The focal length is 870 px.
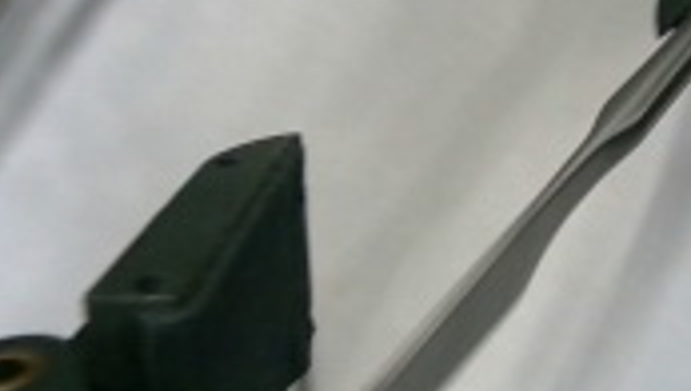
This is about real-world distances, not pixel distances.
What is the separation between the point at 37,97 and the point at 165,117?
3.4cm

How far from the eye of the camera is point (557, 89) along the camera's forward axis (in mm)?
220

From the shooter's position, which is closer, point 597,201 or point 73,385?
point 73,385

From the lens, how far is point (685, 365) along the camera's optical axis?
0.198 meters

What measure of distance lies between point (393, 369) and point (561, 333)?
0.040m

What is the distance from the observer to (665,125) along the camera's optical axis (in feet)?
0.701

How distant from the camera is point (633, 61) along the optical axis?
0.220 metres

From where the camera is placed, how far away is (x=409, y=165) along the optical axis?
22.0 cm

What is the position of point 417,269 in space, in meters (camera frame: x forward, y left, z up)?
(0.213, -0.018, -0.018)

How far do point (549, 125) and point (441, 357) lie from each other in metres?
0.064

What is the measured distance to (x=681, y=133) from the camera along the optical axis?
0.697ft

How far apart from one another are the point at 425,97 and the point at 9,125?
0.106 m

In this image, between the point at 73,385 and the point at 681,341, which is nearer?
the point at 73,385

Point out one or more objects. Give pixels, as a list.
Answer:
- slim metal utensil handle (589, 173)

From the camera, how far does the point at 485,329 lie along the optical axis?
20.4cm

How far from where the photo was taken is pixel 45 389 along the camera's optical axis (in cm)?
7.1

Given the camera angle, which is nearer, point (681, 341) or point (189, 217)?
point (189, 217)

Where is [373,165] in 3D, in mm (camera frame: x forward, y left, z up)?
(221, -8, 8)
